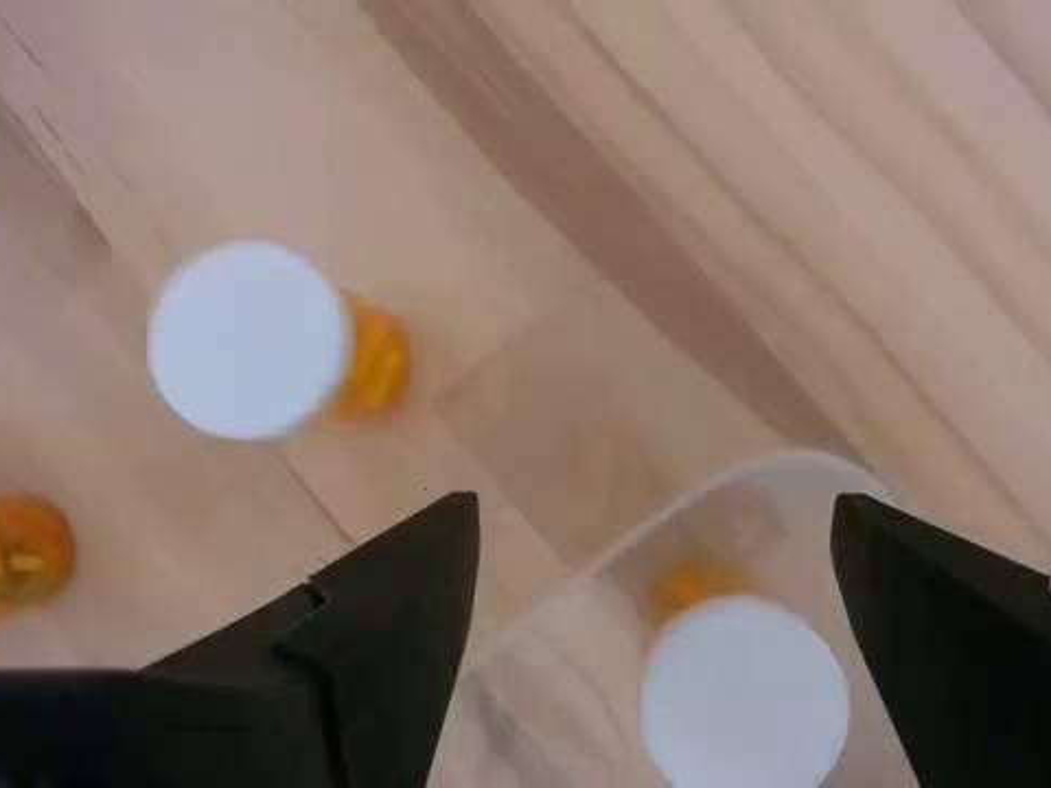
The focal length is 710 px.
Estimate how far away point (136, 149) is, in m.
0.228
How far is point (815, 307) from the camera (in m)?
0.222
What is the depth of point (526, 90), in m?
0.226
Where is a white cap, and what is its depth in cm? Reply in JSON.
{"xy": [248, 316], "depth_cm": 15.7}
